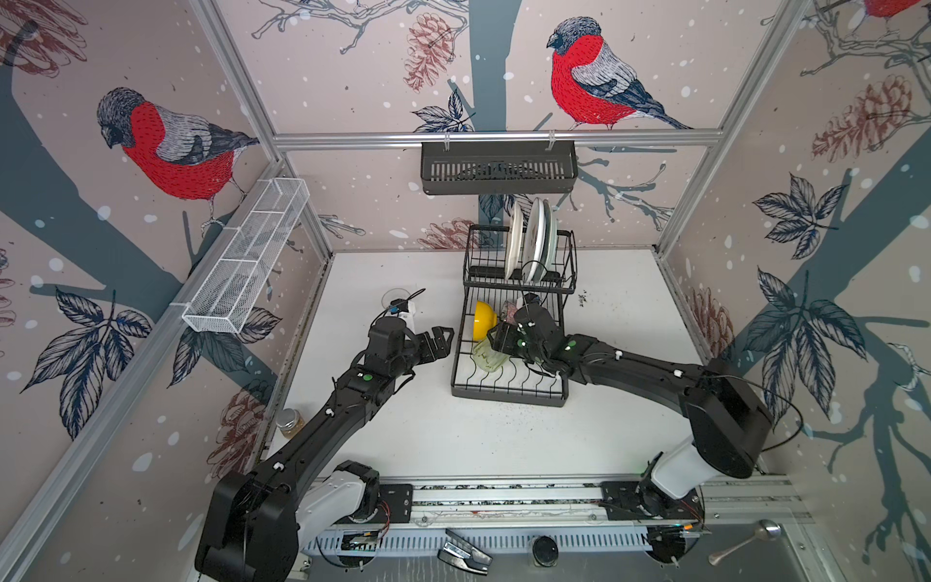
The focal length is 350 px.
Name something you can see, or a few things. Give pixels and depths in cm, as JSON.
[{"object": "cream white plate", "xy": [514, 240], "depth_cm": 75.8}, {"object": "pale green plate", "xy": [551, 224], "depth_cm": 75.4}, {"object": "white wire mesh shelf", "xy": [252, 249], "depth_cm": 81.1}]
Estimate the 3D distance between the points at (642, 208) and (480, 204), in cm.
53.3
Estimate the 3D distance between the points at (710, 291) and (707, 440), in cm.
69.3
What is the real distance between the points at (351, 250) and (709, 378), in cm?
113.1
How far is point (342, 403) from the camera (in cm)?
54.9
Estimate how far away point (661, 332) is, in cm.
103.4
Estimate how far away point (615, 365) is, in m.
0.563
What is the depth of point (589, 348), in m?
0.617
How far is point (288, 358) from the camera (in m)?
1.034
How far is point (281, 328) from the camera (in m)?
1.021
